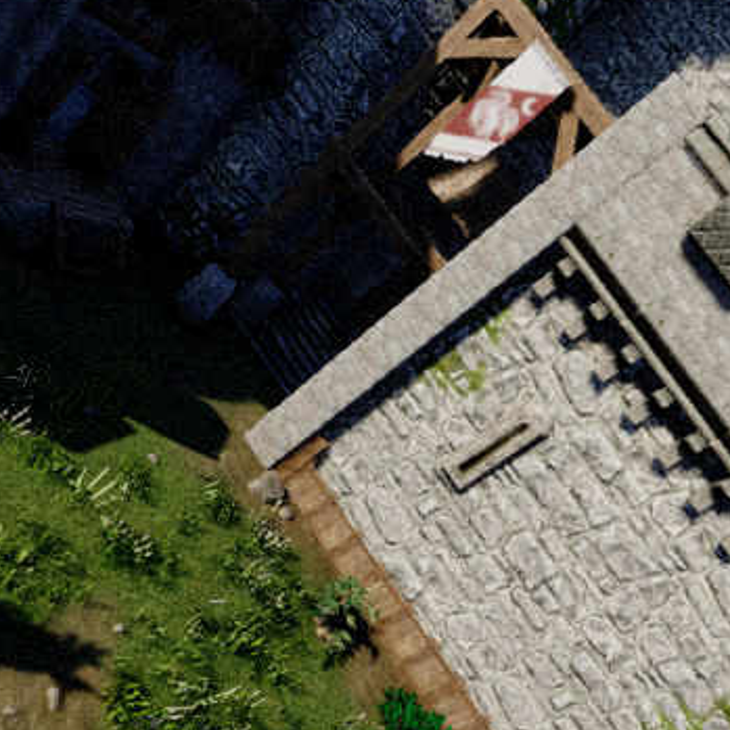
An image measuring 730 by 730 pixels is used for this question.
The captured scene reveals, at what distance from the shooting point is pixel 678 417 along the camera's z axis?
1268 centimetres

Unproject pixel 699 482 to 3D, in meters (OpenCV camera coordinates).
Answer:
(6.30, 2.28, 12.54)

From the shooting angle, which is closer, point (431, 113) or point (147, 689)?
point (147, 689)

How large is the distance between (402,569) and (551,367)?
5.47 meters

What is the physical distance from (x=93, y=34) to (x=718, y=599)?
1587 cm

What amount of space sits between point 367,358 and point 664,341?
568 centimetres

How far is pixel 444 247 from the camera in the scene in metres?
20.3

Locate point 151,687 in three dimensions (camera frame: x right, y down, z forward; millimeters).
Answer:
(-3099, 4689, 9029)

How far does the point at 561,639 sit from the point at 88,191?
46.2ft

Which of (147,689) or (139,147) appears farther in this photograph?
(139,147)

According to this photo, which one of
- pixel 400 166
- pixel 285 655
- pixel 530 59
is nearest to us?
pixel 285 655

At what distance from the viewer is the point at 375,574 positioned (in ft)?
47.9

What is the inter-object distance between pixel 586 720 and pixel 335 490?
732cm

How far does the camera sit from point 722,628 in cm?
1236

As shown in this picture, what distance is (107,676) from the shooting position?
858 centimetres

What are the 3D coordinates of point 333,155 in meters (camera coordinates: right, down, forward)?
(-0.70, -4.43, 15.64)

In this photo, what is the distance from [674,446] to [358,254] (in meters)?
11.5

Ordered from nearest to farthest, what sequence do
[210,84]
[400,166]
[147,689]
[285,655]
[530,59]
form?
[147,689]
[285,655]
[530,59]
[210,84]
[400,166]

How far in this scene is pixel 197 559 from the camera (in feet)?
37.5

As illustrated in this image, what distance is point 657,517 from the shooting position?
12.8 meters

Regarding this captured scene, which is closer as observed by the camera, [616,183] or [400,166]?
[616,183]

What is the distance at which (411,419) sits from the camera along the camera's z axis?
47.6ft

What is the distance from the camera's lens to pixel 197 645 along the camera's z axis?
9978 mm
